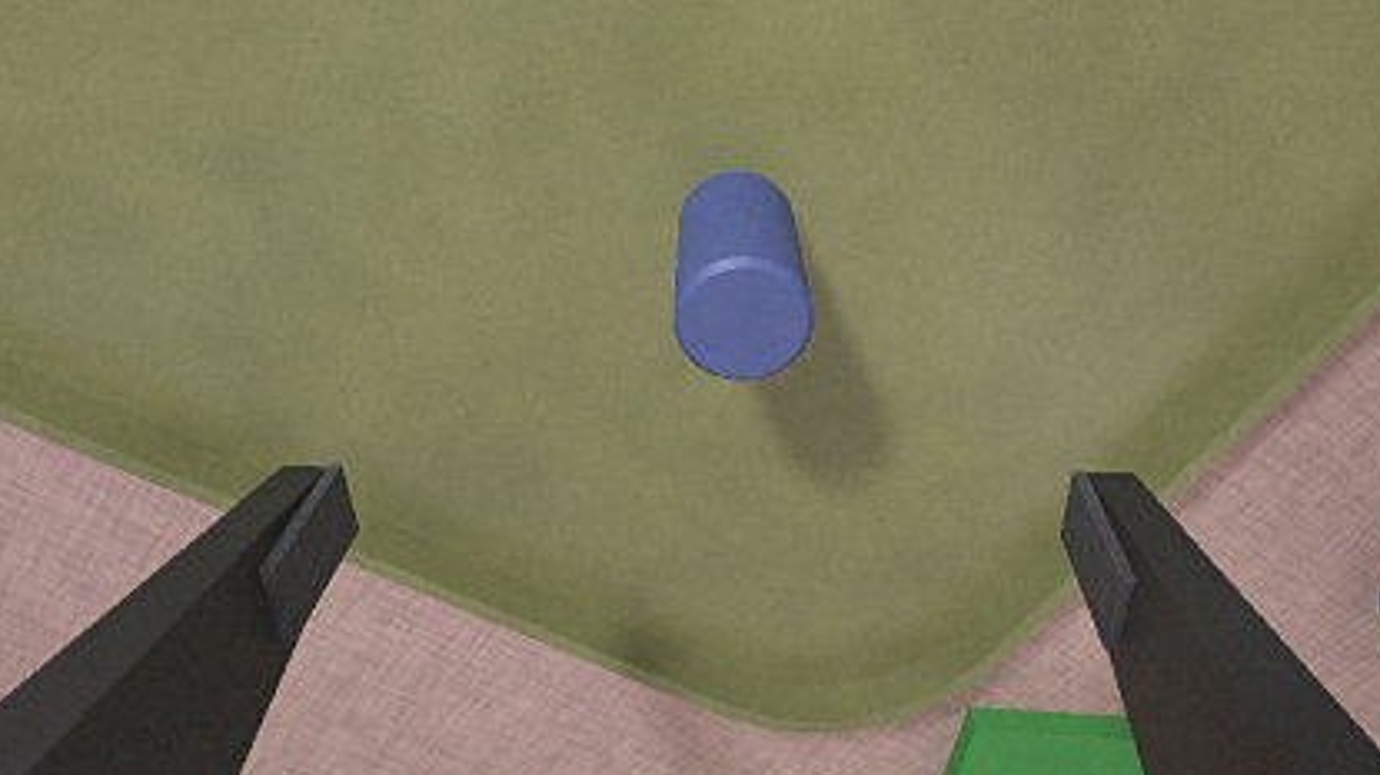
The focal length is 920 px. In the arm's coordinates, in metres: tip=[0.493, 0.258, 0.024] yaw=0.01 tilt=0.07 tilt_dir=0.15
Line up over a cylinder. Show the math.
Cylinder: at (739, 277)
Spot straight below the gripper: (706, 356)
Offset right in the picture ≈ 0.007 m
Offset up in the picture ≈ 0.016 m
Picture right, in the arm's axes = (cos(yaw), sin(yaw)) = (cos(0.01), sin(0.01)) = (1.000, 0.010)
Picture up, in the arm's axes = (-sin(yaw), cos(yaw)) = (-0.010, 1.000)
Move = offset right · picture right + offset up · picture up = 0.007 · (1.000, 0.010) + 0.016 · (-0.010, 1.000) = (0.007, 0.016) m
Goal = tip + move = (0.493, 0.258) + (0.007, 0.016) = (0.500, 0.274) m
Distance to move = √(0.007² + 0.016²) = 0.017 m
Lined up to begin with (within 0.02 m)? 0.017 < 0.02, so yes
